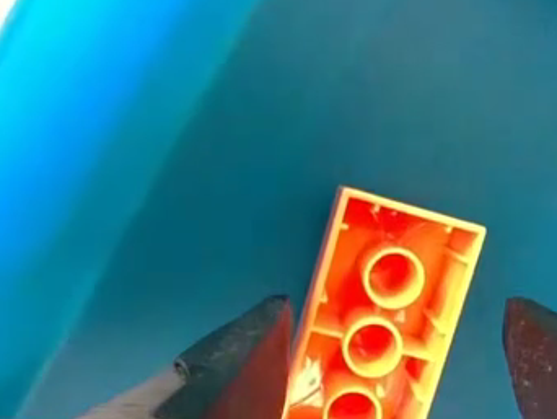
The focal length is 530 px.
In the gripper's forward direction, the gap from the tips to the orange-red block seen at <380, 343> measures 0.011 m.
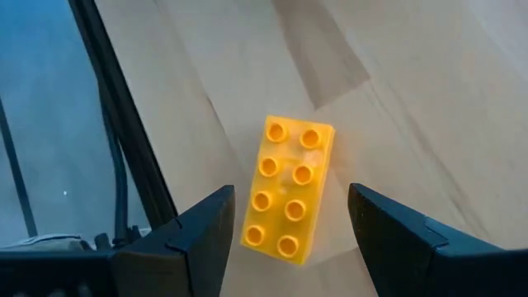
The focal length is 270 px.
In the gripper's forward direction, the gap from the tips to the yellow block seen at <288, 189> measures 0.009 m.
